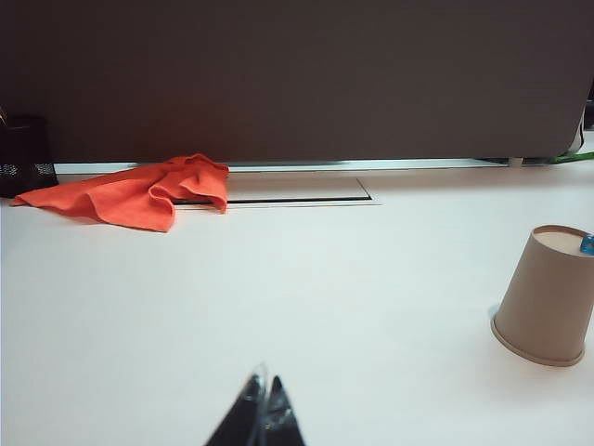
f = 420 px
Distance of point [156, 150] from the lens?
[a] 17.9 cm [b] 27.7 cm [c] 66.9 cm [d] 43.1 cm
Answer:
c
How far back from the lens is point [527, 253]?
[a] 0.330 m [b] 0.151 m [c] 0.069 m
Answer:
a
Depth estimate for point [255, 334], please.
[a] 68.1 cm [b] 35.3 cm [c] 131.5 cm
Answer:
b
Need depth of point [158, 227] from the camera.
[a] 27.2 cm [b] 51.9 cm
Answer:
b
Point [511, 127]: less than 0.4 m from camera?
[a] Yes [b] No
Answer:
b
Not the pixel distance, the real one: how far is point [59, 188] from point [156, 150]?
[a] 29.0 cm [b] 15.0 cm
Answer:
b
